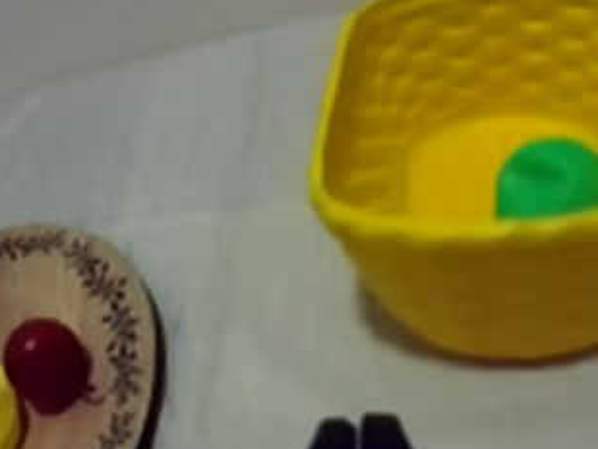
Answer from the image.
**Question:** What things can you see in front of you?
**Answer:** A basket, a round green object, a patterned wooden plate, a red object, part of a yellow object, a pale cloth

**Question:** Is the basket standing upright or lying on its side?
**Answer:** The basket is standing upright.

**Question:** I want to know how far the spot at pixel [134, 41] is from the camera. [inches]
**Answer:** 26.6

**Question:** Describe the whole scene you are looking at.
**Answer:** A yellow basket with a round green object inside stands on a pale cloth. To the left is part of a wooden plate with a dark leafy border, holding a shiny red object and part of something yellow. Two dark gripper tips show at the bottom edge.

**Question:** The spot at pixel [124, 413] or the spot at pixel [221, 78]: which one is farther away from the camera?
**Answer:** spot at pixel [221, 78]

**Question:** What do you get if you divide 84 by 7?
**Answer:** 84 divided by 7 is 12.

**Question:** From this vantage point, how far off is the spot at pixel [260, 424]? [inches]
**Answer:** 14.6

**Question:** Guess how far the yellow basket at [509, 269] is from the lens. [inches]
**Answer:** 11.5

